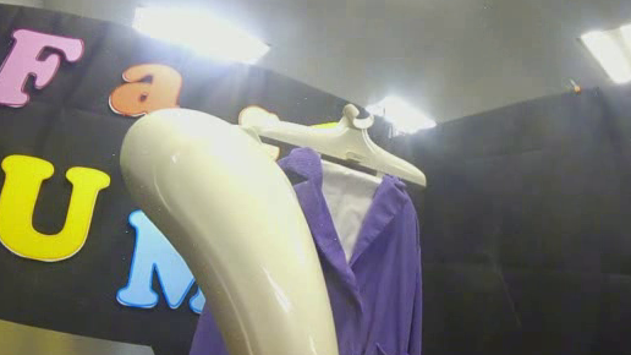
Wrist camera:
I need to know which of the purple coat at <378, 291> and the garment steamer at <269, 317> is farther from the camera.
The purple coat

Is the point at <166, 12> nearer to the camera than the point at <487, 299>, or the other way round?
The point at <487, 299>

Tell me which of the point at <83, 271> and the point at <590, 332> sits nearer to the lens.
The point at <590, 332>

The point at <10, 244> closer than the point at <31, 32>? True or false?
True

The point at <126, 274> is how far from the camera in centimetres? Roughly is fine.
97 centimetres

